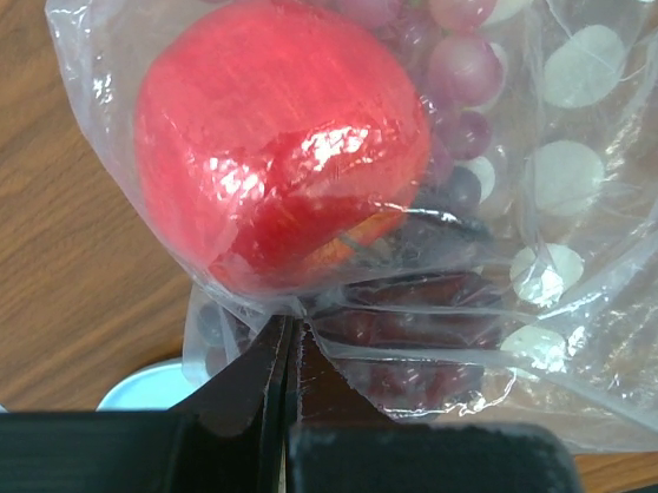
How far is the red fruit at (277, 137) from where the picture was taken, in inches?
about 4.6 inches
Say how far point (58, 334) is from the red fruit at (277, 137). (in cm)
about 22.7 centimetres
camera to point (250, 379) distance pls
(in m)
about 0.092 metres
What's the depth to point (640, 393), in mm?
about 212 millimetres
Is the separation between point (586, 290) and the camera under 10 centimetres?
no
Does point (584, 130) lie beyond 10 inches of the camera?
no
